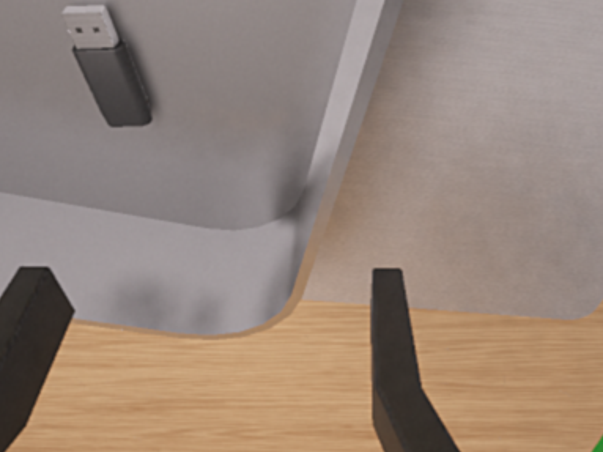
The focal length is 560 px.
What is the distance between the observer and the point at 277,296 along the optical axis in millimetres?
207

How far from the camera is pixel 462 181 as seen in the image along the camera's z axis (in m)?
0.218

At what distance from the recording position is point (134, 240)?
23.8cm

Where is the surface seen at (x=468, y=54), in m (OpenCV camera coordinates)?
(0.054, -0.056, 0.175)

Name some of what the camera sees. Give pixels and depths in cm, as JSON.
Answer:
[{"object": "bin", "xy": [199, 11], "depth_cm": 17.0}, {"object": "USB stick", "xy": [107, 66], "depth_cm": 18.1}]

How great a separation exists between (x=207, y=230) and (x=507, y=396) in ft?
0.757

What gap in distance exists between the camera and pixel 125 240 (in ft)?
0.778

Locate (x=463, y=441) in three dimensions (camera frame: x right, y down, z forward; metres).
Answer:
(0.120, 0.158, 0.416)

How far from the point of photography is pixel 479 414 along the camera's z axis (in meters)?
0.381

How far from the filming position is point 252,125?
20.2cm

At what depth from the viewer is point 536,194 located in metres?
0.220

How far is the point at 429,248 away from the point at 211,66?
126 millimetres

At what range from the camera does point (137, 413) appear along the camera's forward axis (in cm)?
40.9
